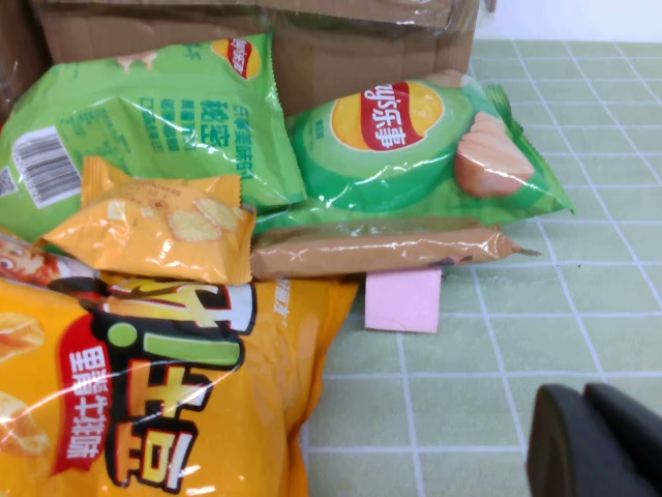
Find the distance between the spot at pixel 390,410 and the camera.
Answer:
11.4 inches, roughly.
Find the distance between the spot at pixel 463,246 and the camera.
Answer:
10.9 inches, roughly.
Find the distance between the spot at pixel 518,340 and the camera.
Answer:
12.7 inches, roughly.
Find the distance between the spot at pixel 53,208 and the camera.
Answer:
13.6 inches, roughly.
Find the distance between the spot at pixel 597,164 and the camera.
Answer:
17.6 inches, roughly.
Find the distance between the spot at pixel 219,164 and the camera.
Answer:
12.6 inches, roughly.
